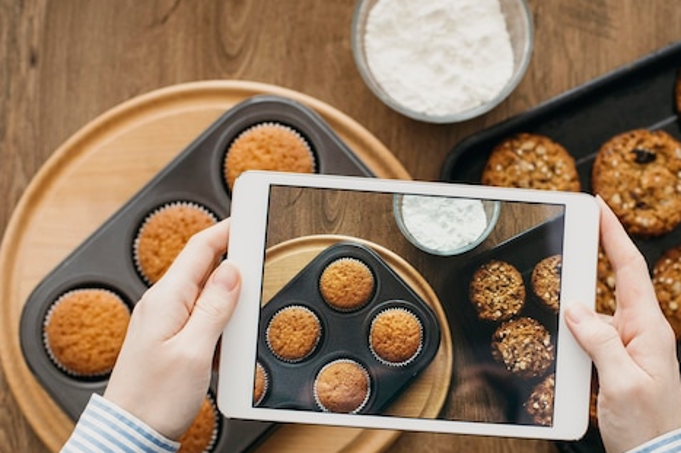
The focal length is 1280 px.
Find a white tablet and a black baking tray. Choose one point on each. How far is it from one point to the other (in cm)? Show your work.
White tablet: pixel (407, 306), depth ≈ 74.0 cm
Black baking tray: pixel (127, 281), depth ≈ 83.5 cm
Difference across the image ≈ 18.6 cm
Depth difference = 83.5 - 74.0 = 9.5 cm
Distance = √(difference across the image² + depth difference²) = √(18.6² + 9.5²) = 20.9 cm
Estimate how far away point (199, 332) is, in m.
0.699
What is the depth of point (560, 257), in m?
0.717
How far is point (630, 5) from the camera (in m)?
0.900
